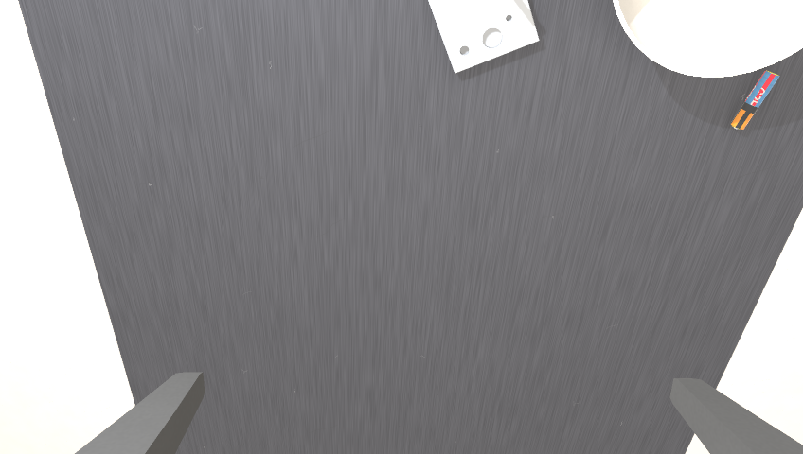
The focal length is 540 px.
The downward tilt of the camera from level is 60 deg.
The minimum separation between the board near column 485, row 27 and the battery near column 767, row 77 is 16.6 centimetres.
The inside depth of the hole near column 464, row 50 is 0.6 centimetres.
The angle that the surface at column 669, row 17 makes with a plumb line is 48 deg.
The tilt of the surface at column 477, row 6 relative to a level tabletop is 0 deg.
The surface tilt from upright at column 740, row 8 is 50 deg.
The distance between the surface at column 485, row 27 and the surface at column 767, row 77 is 21.1 centimetres.
